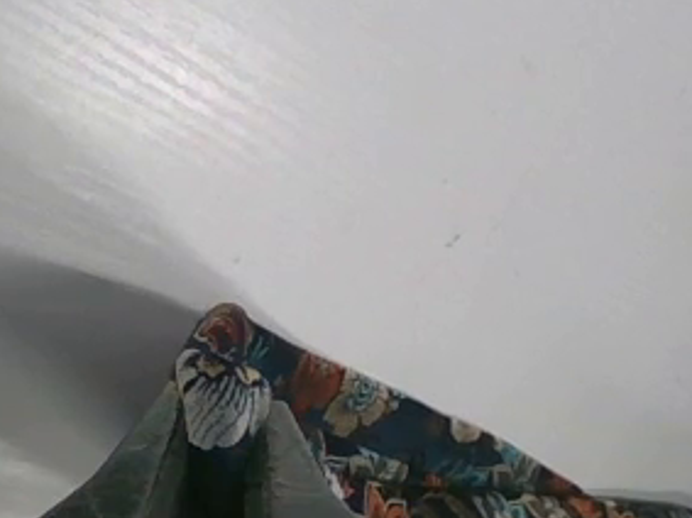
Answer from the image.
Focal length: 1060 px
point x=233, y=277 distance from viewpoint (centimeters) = 23
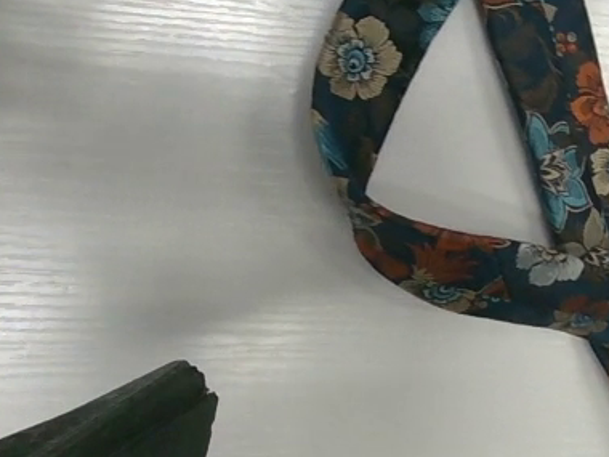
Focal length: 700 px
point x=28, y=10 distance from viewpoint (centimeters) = 20
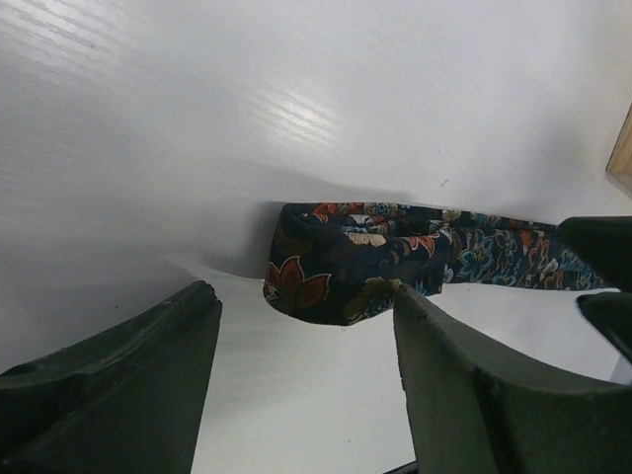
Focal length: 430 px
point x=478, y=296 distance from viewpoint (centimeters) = 29
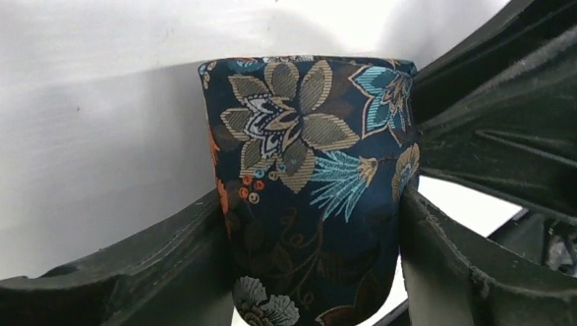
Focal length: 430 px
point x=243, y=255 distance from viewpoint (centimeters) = 12
